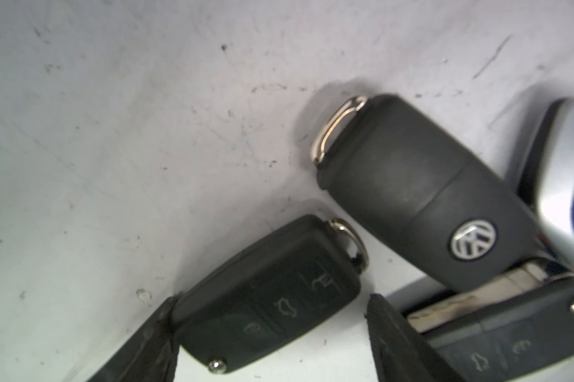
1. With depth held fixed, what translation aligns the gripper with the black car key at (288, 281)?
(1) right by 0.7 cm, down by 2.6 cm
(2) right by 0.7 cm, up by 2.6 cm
(2) right by 0.7 cm, up by 2.6 cm
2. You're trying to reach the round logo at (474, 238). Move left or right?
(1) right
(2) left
(1) right
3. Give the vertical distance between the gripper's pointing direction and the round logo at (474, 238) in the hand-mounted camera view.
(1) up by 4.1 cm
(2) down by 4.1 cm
(1) up by 4.1 cm
